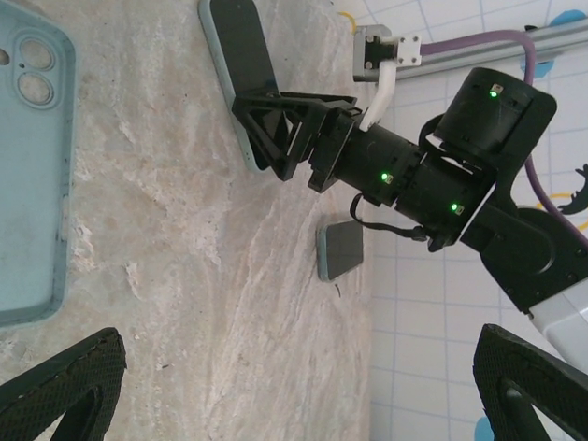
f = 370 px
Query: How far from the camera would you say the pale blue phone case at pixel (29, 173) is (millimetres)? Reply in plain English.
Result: The camera's distance to the pale blue phone case at pixel (29, 173) comes out to 180 mm.
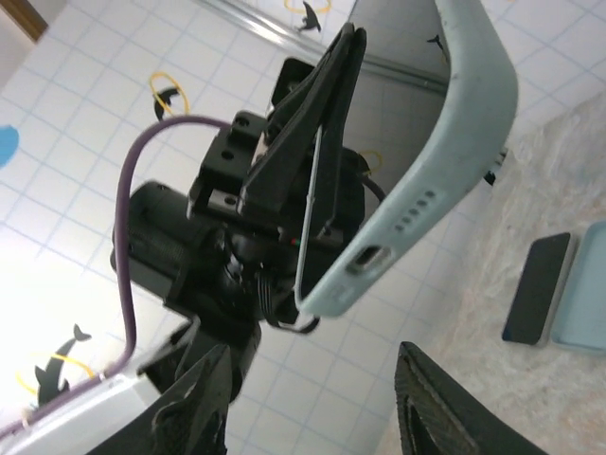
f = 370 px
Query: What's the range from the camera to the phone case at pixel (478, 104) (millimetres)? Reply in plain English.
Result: The distance between the lens and the phone case at pixel (478, 104) is 49 mm.
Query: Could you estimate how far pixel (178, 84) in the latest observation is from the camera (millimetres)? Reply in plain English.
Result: The distance between the lens and pixel (178, 84) in the latest observation is 756 mm.
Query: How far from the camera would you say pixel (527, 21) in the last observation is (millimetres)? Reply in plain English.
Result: In camera coordinates, pixel (527, 21) in the last observation has a depth of 523 mm.
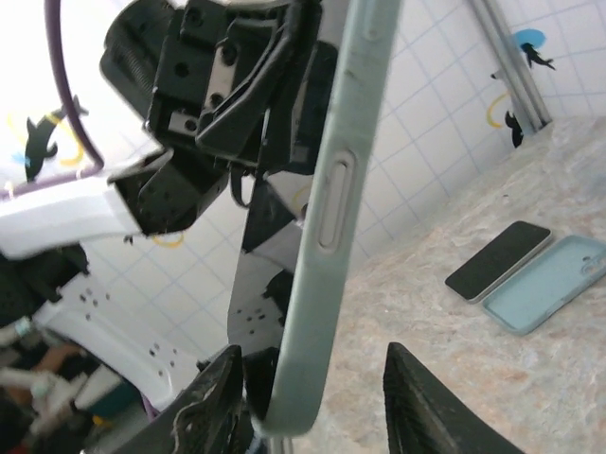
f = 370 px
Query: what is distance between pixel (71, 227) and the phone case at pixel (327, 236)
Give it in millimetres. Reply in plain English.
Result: Taking depth into account, pixel (71, 227) and the phone case at pixel (327, 236) are 329 mm apart.
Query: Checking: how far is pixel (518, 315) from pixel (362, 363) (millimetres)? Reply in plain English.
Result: In the real scene, pixel (518, 315) and pixel (362, 363) are separated by 217 mm, point to point.
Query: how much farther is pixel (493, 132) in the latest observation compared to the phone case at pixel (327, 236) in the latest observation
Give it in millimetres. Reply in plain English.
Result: Measured from the camera, pixel (493, 132) in the latest observation sits behind the phone case at pixel (327, 236) in the latest observation by 716 mm.
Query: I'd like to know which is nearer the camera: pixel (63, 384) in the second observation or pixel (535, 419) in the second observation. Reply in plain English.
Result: Comparing pixel (63, 384) in the second observation and pixel (535, 419) in the second observation, the smaller distance from the camera belongs to pixel (535, 419) in the second observation.
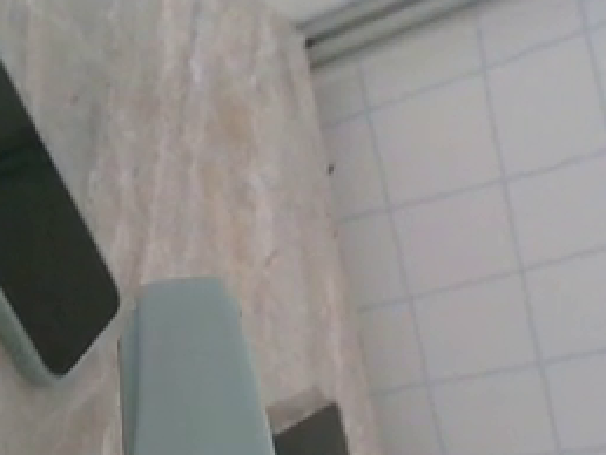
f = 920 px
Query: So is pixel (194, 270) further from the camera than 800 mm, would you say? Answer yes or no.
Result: no
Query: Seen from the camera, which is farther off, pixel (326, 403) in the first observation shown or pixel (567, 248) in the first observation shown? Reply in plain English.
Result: For pixel (326, 403) in the first observation shown versus pixel (567, 248) in the first observation shown, the deeper object is pixel (326, 403) in the first observation shown.
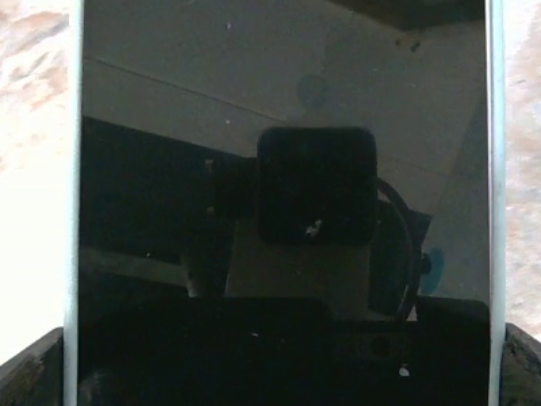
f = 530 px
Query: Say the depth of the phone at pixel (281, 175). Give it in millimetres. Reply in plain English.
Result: The depth at the phone at pixel (281, 175) is 91 mm.
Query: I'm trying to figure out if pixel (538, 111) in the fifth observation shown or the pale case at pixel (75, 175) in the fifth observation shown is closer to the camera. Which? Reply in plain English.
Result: Of pixel (538, 111) in the fifth observation shown and the pale case at pixel (75, 175) in the fifth observation shown, the shallower in depth is the pale case at pixel (75, 175) in the fifth observation shown.
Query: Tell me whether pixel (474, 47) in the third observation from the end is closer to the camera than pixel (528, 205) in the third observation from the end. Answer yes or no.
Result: no
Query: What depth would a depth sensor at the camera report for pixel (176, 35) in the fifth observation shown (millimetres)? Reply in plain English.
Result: The camera sees pixel (176, 35) in the fifth observation shown at a depth of 90 mm.
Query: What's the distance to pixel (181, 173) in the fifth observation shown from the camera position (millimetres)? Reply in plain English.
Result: The estimated depth of pixel (181, 173) in the fifth observation shown from the camera is 91 mm.
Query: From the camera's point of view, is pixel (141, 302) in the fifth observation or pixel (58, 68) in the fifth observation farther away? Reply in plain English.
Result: Looking at pixel (58, 68) in the fifth observation and pixel (141, 302) in the fifth observation, the one further back is pixel (58, 68) in the fifth observation.
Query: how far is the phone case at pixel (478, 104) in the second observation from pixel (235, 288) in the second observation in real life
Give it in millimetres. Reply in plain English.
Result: The direct distance between pixel (235, 288) in the second observation and the phone case at pixel (478, 104) in the second observation works out to 210 mm.
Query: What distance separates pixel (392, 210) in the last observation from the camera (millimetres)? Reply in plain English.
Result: Seen from the camera, pixel (392, 210) in the last observation lies at a depth of 90 mm.
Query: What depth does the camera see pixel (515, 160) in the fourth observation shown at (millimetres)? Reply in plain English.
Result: In camera coordinates, pixel (515, 160) in the fourth observation shown has a depth of 745 mm.
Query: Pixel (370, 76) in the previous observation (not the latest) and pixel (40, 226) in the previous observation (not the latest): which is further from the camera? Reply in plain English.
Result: From the camera's viewpoint, the farther of pixel (370, 76) in the previous observation (not the latest) and pixel (40, 226) in the previous observation (not the latest) is pixel (370, 76) in the previous observation (not the latest).
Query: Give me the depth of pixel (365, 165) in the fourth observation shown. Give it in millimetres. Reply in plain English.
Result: Pixel (365, 165) in the fourth observation shown has a depth from the camera of 795 mm.
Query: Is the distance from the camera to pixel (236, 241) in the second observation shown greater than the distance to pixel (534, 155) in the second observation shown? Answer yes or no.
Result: no
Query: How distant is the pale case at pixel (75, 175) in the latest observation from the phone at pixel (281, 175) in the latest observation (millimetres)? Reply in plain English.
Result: A string stretched from the phone at pixel (281, 175) in the latest observation to the pale case at pixel (75, 175) in the latest observation would measure 35 mm.
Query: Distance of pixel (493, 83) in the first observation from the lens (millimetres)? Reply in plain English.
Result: Pixel (493, 83) in the first observation has a depth from the camera of 256 mm.
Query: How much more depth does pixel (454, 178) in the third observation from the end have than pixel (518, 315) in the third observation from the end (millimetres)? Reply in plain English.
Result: Seen from the camera, pixel (454, 178) in the third observation from the end lies further off than pixel (518, 315) in the third observation from the end by about 376 mm.
